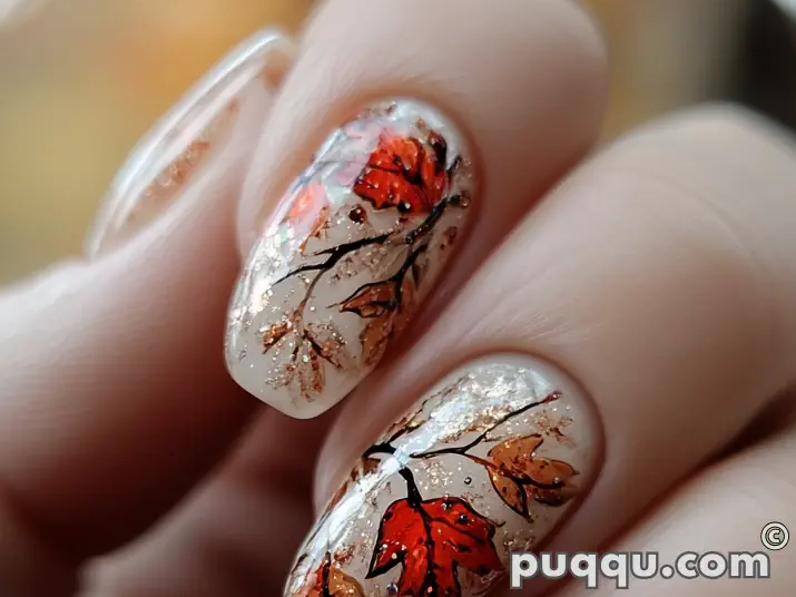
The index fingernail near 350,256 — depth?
6.0 cm

